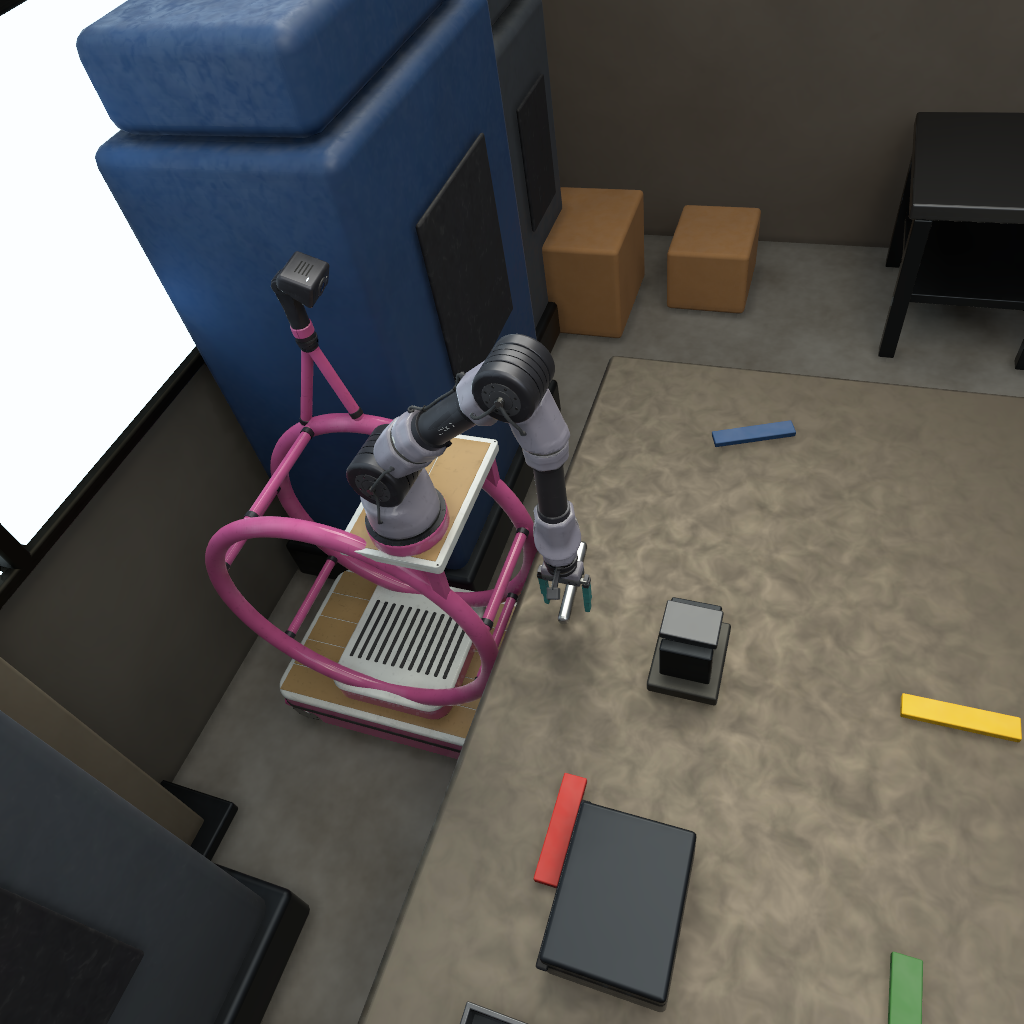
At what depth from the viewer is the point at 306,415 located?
2.006 metres

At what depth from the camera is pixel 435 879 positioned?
56.82 inches

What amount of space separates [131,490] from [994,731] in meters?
2.096

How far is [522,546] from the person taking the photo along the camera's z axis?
2034 mm

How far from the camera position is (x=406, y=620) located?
247.6 centimetres

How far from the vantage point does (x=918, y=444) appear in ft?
6.329

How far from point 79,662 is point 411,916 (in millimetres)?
1227

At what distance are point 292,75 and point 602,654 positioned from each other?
1.309m

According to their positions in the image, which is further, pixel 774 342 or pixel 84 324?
pixel 774 342

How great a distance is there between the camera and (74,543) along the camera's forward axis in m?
2.029

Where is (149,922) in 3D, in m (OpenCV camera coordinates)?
(-0.741, 0.839, 1.637)

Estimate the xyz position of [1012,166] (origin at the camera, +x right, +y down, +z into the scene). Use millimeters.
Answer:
(1790, -1235, 2863)

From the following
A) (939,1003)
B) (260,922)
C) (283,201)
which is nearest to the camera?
(939,1003)

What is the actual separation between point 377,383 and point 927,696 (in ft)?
4.733

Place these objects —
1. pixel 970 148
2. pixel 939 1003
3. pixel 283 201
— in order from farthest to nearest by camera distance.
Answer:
pixel 970 148 → pixel 283 201 → pixel 939 1003

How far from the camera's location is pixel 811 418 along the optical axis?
6.666 ft

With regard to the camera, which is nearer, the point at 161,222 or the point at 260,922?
the point at 161,222

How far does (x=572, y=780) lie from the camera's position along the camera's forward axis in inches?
59.35

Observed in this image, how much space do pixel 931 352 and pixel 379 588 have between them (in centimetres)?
243.4

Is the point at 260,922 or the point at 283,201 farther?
the point at 260,922

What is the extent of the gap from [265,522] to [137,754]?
106.2cm

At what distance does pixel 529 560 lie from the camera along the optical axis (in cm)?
216.1

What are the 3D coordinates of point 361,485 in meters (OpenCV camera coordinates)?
(-0.297, -0.052, 1.581)
